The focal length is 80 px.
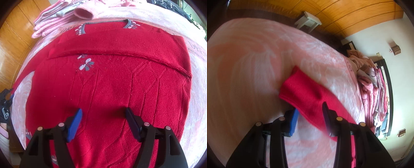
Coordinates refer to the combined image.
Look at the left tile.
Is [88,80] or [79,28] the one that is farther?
[79,28]

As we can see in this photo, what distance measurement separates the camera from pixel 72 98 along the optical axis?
0.14 meters

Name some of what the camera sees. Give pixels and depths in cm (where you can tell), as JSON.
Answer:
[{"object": "red knit sweater", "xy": [110, 82], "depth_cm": 13.2}, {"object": "pink bedspread", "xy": [197, 90]}]

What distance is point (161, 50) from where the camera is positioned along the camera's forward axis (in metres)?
0.12

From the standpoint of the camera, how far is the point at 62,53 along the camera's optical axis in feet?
0.62

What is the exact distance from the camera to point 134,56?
0.14 m

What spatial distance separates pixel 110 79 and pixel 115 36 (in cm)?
11.0

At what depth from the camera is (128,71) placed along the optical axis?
130 mm

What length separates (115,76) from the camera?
0.438ft

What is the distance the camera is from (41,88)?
0.17 metres

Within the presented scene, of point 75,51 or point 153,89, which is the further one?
point 75,51

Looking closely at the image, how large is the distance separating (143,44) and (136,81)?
9.1cm

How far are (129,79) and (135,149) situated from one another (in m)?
0.11

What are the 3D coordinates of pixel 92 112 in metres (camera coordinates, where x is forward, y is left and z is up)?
(0.121, 0.016, -0.038)

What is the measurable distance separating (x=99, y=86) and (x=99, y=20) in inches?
11.77

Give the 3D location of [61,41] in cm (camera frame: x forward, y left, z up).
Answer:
(23.2, 15.9, 17.5)

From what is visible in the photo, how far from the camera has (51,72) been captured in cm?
17.6

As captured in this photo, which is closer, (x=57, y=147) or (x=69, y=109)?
(x=57, y=147)
